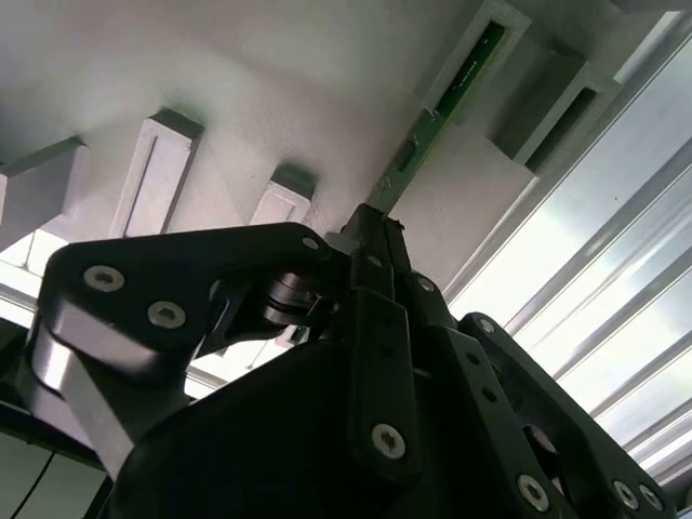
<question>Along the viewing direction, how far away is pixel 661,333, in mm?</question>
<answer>~211 millimeters</answer>
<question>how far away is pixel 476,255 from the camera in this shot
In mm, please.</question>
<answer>~191 millimeters</answer>
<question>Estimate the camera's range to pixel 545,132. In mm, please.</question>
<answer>~140 millimeters</answer>
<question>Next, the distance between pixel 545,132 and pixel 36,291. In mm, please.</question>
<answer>~235 millimeters</answer>
